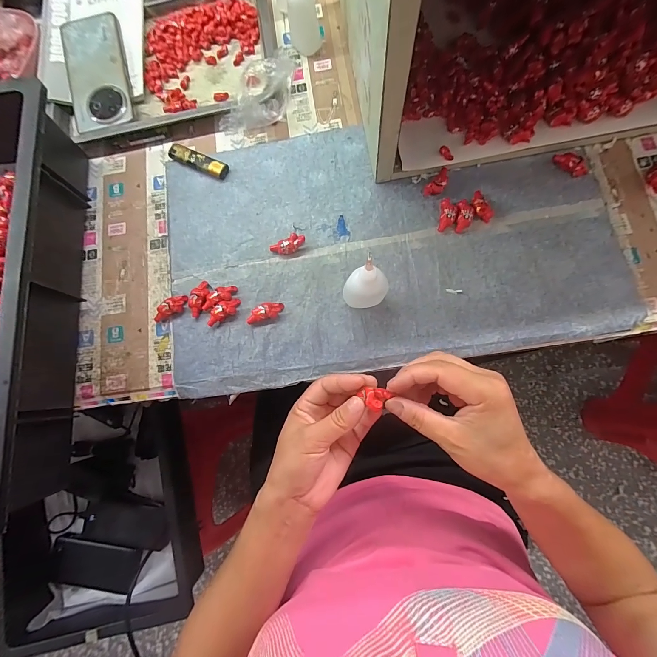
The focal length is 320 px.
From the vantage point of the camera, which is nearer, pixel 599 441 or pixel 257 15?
pixel 257 15

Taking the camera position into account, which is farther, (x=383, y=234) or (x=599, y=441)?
(x=599, y=441)

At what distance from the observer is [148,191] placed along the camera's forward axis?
0.405m

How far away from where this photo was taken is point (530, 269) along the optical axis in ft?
1.129

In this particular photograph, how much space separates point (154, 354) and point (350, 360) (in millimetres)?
223

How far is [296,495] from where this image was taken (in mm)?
273

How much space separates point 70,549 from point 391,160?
0.805 metres

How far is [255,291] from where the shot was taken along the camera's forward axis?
365mm

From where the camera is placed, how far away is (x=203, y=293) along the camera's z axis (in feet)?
1.175

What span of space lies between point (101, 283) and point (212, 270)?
0.139m

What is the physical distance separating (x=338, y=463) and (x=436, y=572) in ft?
0.437

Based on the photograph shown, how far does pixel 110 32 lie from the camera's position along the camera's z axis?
16.51 inches

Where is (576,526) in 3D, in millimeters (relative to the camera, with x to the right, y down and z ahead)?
(202, 161, 258)

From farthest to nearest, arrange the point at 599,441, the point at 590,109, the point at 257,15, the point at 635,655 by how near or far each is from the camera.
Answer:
the point at 599,441 → the point at 257,15 → the point at 590,109 → the point at 635,655

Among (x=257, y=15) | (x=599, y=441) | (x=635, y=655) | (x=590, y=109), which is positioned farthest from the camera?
(x=599, y=441)

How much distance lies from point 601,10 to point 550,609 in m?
0.565

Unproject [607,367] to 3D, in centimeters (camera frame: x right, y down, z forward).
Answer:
(85.2, 11.9, 96.6)

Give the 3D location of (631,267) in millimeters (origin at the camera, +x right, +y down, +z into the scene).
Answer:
(320, -65, 335)

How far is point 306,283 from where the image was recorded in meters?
0.363

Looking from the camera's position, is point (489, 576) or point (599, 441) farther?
point (599, 441)

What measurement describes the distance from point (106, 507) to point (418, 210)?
0.684 m

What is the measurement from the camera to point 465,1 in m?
0.395

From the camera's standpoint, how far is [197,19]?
16.89 inches
